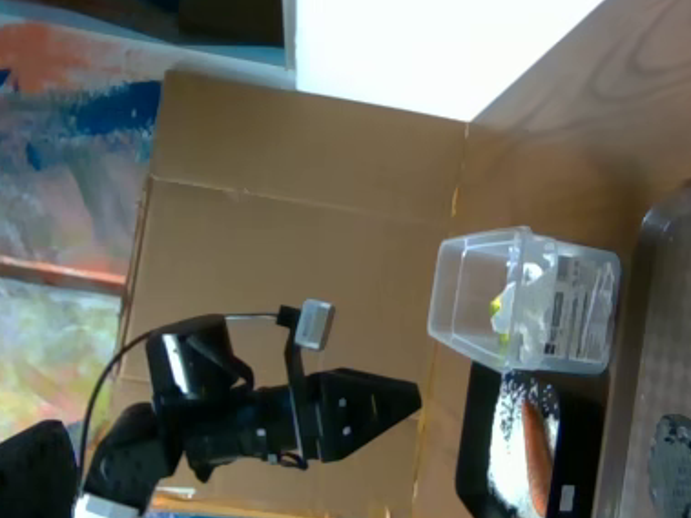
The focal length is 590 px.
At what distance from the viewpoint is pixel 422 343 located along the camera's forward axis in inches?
45.81

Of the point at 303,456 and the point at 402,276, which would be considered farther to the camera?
the point at 402,276

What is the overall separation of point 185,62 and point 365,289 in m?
0.567

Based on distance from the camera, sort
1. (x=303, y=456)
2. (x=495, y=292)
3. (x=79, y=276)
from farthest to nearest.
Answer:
(x=79, y=276) > (x=495, y=292) > (x=303, y=456)

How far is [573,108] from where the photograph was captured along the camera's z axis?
27.29 inches

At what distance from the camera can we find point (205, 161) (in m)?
1.145

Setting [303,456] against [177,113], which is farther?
[177,113]

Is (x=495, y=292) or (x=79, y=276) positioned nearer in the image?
(x=495, y=292)

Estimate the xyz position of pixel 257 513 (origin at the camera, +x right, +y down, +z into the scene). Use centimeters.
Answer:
(-16.5, 48.3, 112.6)

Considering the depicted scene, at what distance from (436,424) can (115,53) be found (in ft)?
3.036

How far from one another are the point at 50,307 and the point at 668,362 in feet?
3.443

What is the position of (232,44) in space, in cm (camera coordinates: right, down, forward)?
(-21.9, -41.7, 114.2)

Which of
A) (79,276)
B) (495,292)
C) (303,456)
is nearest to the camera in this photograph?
(303,456)

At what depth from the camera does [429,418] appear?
112.5 centimetres

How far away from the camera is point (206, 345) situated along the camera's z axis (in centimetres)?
49.8

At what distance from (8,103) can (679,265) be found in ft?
3.822

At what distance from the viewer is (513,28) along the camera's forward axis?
75.9cm

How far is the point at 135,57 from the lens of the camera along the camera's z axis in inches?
44.89

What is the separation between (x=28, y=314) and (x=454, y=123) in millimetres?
906

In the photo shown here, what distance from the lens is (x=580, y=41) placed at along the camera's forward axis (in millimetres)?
698

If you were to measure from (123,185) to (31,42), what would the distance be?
0.326 meters

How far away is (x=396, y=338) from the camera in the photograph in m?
1.161

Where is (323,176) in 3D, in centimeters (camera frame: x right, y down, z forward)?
(-4.2, -16.3, 116.2)
